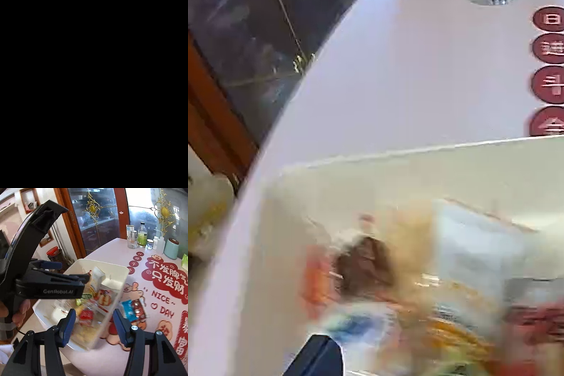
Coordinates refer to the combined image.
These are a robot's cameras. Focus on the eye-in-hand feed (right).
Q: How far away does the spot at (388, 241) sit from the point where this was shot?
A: Close to 0.327 m.
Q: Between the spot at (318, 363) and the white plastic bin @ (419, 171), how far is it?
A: Close to 0.223 m.
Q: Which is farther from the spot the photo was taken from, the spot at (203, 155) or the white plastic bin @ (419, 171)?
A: The spot at (203, 155) is further away.
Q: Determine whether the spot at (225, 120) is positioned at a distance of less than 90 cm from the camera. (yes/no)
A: No
